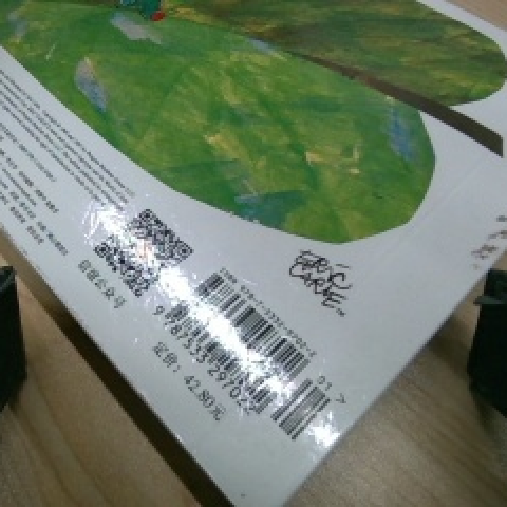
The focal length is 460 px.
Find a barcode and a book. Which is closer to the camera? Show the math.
Barcode: pixel (292, 417), depth ≈ 8.2 cm
Book: pixel (263, 170), depth ≈ 11.0 cm
Compare the depths: 8.2 < 11.0
Answer: barcode
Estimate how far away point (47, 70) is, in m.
0.127
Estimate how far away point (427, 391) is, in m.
0.096
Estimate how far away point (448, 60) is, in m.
0.129
